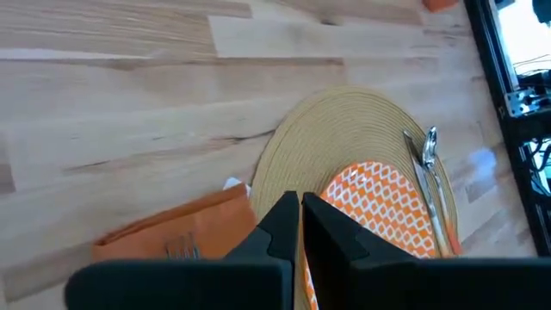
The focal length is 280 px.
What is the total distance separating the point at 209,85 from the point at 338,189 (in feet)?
0.547

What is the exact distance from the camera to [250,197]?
261mm

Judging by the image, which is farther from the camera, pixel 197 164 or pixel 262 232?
pixel 197 164

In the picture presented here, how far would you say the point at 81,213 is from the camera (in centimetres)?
19.1

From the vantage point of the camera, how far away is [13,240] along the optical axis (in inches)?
6.72

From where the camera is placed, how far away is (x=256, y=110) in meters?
0.279

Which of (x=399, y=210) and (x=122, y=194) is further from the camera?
(x=399, y=210)

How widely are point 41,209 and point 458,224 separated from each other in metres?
0.513

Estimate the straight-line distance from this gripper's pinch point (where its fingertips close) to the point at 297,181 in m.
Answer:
0.183

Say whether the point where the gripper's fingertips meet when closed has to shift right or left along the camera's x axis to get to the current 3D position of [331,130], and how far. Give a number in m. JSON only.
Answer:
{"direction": "right", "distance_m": 0.053}

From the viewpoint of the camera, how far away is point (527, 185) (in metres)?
0.567

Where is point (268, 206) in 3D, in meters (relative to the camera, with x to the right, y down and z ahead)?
(-0.009, 0.047, 0.269)

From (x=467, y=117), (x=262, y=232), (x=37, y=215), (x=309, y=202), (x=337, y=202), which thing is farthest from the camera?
(x=467, y=117)

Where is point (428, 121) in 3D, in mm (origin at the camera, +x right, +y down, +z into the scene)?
(238, -57, 439)

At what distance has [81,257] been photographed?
0.187 m

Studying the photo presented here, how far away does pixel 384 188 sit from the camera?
33.8cm

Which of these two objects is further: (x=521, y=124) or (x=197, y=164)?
(x=521, y=124)

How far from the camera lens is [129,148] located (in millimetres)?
213

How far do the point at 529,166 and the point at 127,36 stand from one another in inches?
28.78

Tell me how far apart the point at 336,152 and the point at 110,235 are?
9.30 inches

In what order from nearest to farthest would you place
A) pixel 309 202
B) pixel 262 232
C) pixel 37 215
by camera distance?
1. pixel 262 232
2. pixel 309 202
3. pixel 37 215

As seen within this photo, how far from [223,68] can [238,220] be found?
142 millimetres

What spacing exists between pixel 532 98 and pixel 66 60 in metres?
0.773

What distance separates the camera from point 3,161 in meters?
0.172

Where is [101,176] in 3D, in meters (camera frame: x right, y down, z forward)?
(-0.128, 0.013, 0.200)

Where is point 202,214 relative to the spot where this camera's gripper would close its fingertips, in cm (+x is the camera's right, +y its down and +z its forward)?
(-7.1, 2.7, 11.7)

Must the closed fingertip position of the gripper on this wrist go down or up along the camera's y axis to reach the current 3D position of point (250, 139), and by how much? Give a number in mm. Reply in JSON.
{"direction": "up", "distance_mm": 36}
